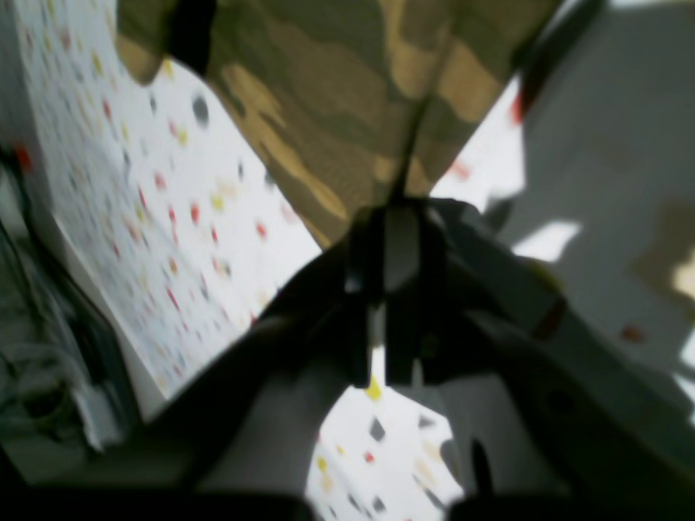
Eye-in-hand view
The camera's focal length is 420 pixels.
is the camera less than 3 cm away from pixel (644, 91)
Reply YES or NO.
NO

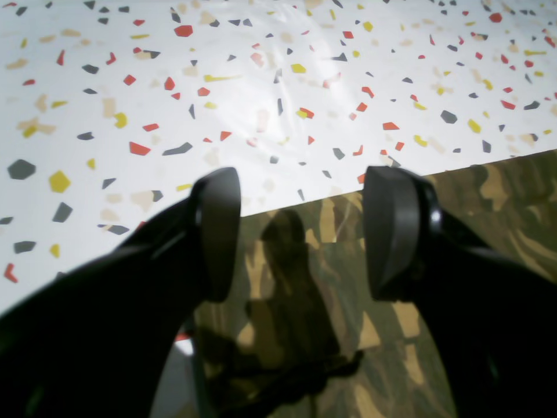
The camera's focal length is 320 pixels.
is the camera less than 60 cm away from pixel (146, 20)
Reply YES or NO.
YES

